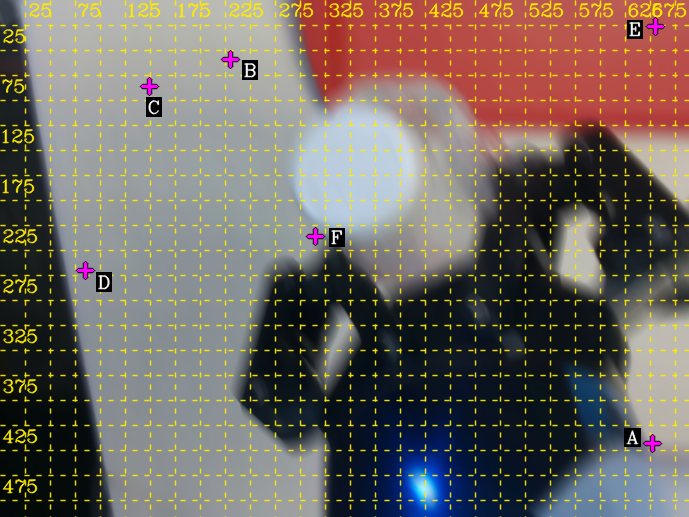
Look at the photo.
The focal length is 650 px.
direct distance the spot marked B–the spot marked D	22.7 cm
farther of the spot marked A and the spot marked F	The spot marked A
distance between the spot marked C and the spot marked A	56.4 cm
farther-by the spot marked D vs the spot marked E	9.7 cm
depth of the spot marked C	50.8 cm
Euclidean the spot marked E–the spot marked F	30.2 cm
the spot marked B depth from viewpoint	49.9 cm
